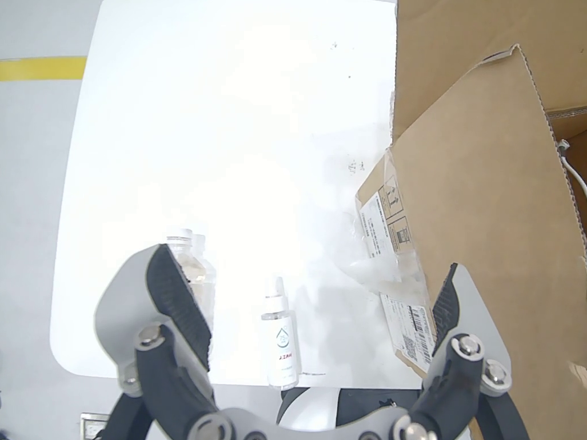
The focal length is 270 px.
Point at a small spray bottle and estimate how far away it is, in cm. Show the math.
Pixel: (276, 326)
Opposite edges: (273, 278), (284, 390)
Size in pixels = √((284 − 273)² + (390 − 278)²) = 113 px
Physical size ≈ 14.0 cm
Distance from the camera = focal length × physical size ÷ size in pixels = 270 × 14.0 ÷ 113 = 33.5 cm
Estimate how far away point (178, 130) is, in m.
0.383
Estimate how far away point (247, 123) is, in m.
0.390
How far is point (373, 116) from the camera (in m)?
0.404
